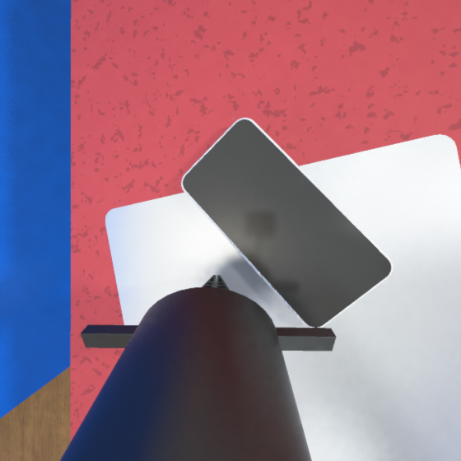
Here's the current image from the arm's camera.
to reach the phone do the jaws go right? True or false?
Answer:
True.
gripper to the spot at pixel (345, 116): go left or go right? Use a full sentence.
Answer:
To grasp the spot at pixel (345, 116), the jaws have to slide right.
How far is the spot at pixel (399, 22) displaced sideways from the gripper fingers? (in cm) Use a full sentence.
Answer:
The lateral move that lines the hand up with the spot at pixel (399, 22) is 12.6cm to the right.
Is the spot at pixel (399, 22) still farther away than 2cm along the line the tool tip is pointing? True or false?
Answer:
True.
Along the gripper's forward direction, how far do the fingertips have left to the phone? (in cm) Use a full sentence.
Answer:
Along the tool axis, the phone sits beyond the tool tip by 0.6cm.
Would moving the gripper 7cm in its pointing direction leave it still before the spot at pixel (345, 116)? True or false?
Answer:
False.
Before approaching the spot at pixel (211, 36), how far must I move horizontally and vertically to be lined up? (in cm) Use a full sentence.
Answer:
The gripper is lined up with the spot at pixel (211, 36) once it moves 0.5cm to the left and 17.8cm up.
